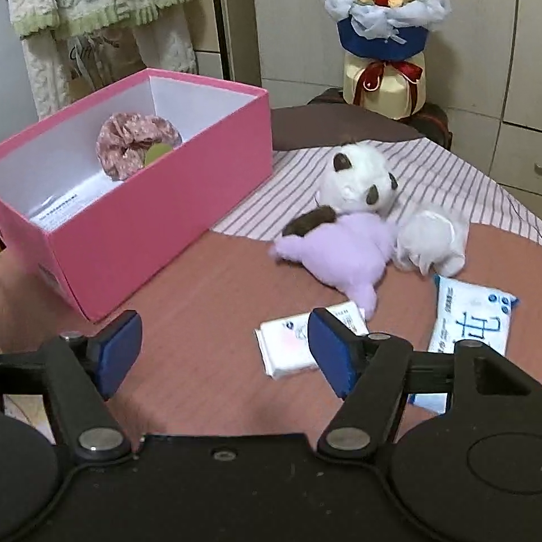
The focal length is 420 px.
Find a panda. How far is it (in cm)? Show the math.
Location: (358, 179)
Edge pixels: (357, 143), (357, 212)
Size in the image = 212 - 143 = 69 px
Real size: about 6.8 cm
Depth = focal length * real size / size in the image = 420 * 6.8 / 69 = 41.4 cm
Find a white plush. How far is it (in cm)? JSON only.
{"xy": [431, 240], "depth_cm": 33.3}
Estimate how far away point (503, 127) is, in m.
0.90
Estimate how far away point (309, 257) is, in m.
0.36
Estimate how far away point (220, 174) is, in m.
0.42
